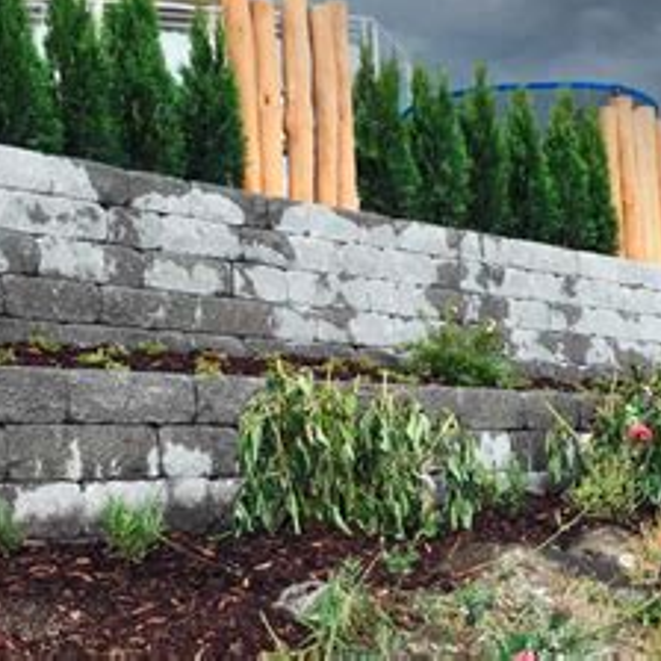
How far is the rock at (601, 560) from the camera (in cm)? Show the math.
Opposite edges: (566, 556), (636, 556)
Actual span ≈ 28.8 cm
Span in the image = 636 − 566 = 70 px
Focal length ≈ 1430 px
Distance = focal length × actual span ÷ span in the image = 1430 × 28.8 ÷ 70 = 588.3 cm
